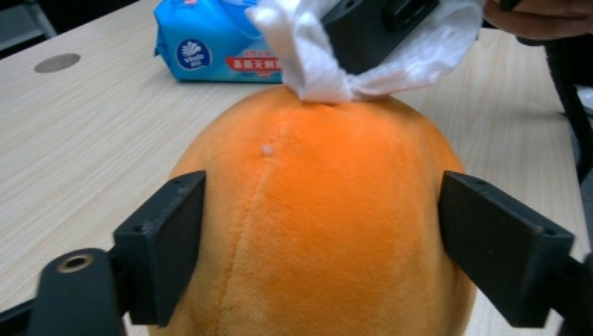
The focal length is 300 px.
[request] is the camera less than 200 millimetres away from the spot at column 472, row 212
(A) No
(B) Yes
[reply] (B)
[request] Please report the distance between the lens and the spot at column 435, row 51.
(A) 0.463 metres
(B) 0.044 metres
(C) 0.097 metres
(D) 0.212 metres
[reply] (C)
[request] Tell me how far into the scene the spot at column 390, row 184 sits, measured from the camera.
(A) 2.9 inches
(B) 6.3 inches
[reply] (A)
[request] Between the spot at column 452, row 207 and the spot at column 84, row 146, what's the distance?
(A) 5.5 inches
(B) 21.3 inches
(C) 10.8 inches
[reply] (C)
